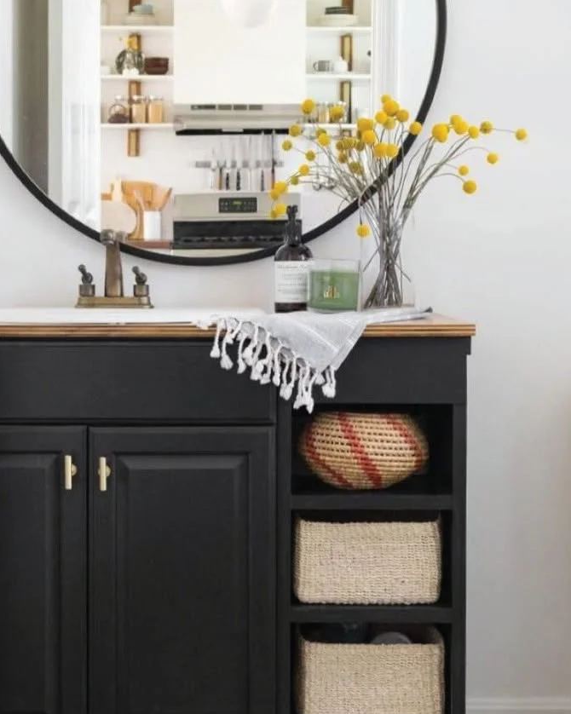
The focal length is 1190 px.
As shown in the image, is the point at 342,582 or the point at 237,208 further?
the point at 237,208

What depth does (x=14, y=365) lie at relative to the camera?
2.04 m

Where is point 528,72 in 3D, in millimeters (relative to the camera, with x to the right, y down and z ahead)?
(509, -595, 2452)

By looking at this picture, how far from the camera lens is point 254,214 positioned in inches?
97.4

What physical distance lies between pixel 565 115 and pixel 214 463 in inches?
41.9

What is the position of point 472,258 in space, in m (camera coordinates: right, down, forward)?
(0.39, -0.21, 2.48)

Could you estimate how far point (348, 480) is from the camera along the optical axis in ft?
6.83

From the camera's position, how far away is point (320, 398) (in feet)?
6.75

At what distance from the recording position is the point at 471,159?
2467 millimetres

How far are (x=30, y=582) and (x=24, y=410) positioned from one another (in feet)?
0.97

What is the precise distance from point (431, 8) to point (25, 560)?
136 centimetres

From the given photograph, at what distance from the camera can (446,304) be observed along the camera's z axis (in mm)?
2486

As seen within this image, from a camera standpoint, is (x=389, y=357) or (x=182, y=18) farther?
(x=182, y=18)

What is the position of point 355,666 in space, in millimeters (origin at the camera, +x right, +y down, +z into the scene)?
(123, 540, 2080)

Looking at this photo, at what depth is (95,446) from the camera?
2.05 metres

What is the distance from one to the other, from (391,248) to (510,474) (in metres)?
0.55

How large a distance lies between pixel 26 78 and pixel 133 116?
0.23 meters

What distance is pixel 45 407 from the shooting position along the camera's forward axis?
205 cm

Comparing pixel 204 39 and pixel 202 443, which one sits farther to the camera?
pixel 204 39

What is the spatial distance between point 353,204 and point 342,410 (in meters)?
0.52

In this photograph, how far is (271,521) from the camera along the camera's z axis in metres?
2.05
